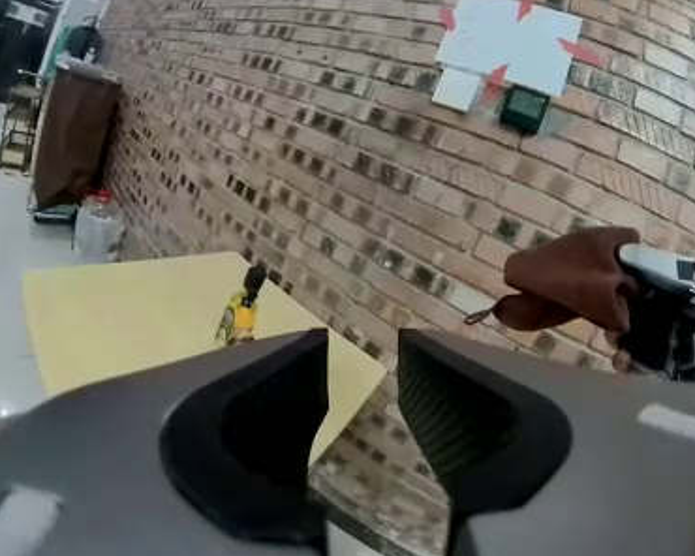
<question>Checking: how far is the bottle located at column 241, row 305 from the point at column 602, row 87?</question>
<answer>82.1 cm</answer>
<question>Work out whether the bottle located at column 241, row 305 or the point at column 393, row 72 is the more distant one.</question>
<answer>the point at column 393, row 72</answer>
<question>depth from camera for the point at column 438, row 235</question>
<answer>60.8 cm</answer>
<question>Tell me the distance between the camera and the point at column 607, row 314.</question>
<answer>19.3 cm</answer>
